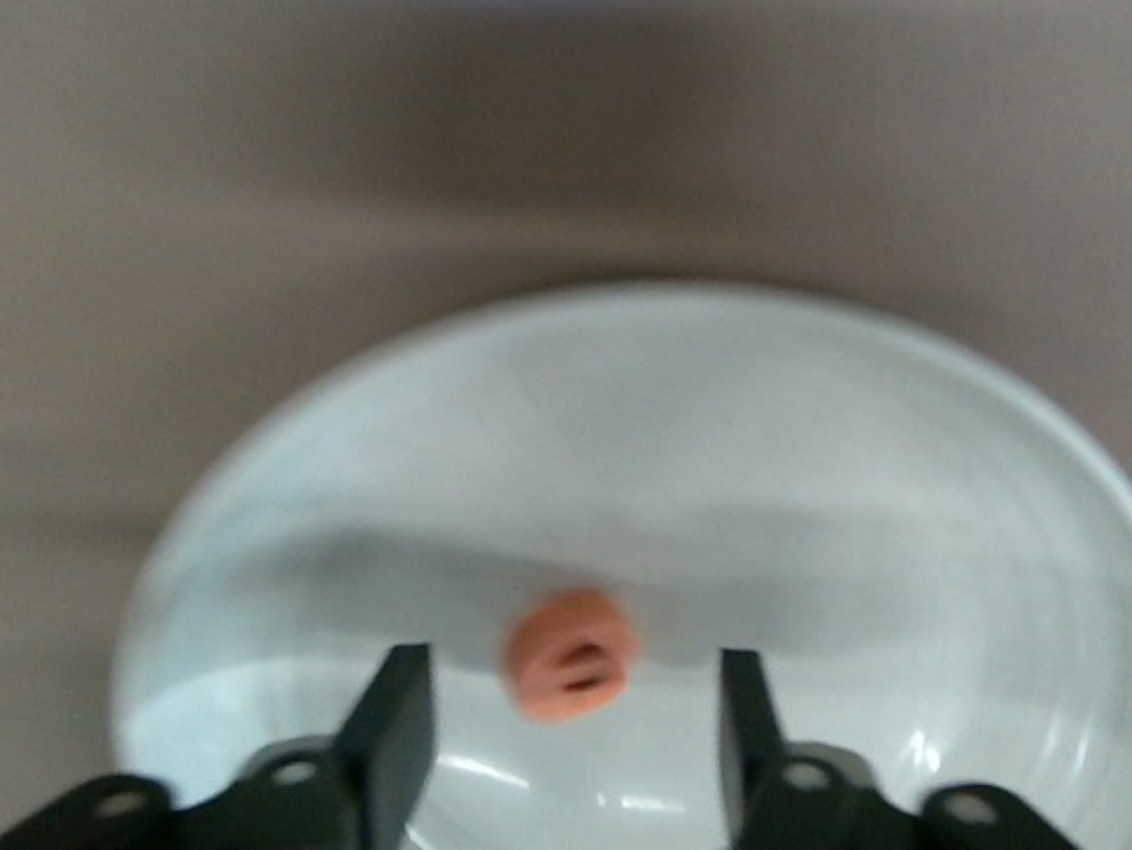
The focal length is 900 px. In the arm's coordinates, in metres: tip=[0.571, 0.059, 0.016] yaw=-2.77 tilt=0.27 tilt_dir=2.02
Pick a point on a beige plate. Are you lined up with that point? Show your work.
Beige plate: pixel (1005, 506)
Spot straight below the gripper: (581, 674)
Gap right in the picture ≈ 0.079 m
Gap up in the picture ≈ 0.032 m
Picture right, in the arm's axes = (cos(yaw), sin(yaw)) = (cos(-2.77), sin(-2.77)) = (-0.932, -0.363)
Picture up, in the arm's axes = (-sin(yaw), cos(yaw)) = (0.363, -0.932)
Move = gap right × picture right + gap up × picture up = 0.079 × (-0.932, -0.363) + 0.032 × (0.363, -0.932) = (-0.062, -0.059) m
New position = tip + move = (0.571, 0.059) + (-0.062, -0.059) = (0.509, 0.000) m
Distance to move = √((-0.062)² + (-0.059)²) = 0.086 m
Lined up (within 0.02 m)? 0.086 ≥ 0.02, so no
